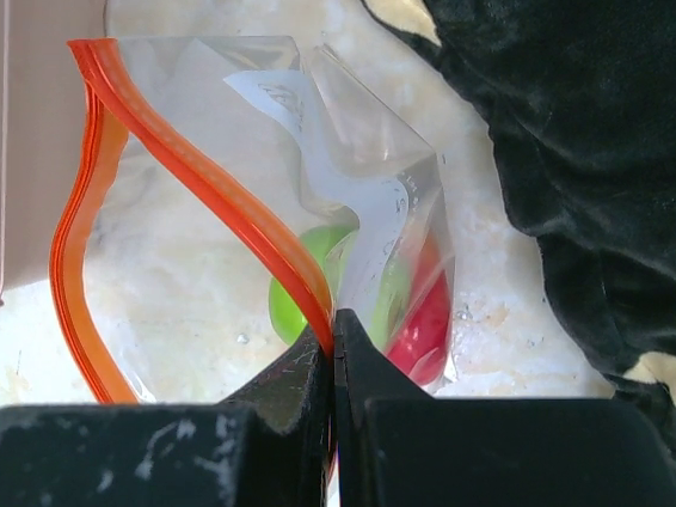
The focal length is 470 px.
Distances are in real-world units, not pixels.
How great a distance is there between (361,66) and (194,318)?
0.23 m

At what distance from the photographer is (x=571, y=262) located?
0.29 m

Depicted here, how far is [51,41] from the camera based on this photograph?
0.884 ft

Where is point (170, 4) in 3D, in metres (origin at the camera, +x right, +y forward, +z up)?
(-0.126, 0.348, 0.186)

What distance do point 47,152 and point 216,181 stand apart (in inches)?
8.70

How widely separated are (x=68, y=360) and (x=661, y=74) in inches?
16.68

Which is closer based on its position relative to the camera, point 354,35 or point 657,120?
point 657,120

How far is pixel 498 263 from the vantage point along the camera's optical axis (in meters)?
0.35

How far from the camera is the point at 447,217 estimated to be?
35.2 centimetres

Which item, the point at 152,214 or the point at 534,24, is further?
the point at 152,214

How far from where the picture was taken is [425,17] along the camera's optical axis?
285 mm

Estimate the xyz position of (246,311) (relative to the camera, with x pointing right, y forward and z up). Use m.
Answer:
(-0.070, 0.364, -0.045)

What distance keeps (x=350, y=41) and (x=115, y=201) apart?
0.709 ft

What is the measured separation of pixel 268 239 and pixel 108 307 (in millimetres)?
313

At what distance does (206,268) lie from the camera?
36.3cm

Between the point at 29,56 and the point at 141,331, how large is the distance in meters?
0.21

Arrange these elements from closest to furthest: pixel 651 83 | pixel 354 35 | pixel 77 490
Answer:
pixel 77 490
pixel 651 83
pixel 354 35

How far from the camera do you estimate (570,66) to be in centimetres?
21.6

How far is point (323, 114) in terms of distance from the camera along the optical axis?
1.166 ft

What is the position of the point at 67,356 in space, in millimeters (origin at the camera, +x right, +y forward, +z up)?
(-214, 371, -82)

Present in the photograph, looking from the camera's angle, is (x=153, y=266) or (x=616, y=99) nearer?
(x=616, y=99)

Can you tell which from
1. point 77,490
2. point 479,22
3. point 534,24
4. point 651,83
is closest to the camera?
point 77,490

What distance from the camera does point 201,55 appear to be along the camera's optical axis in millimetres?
351
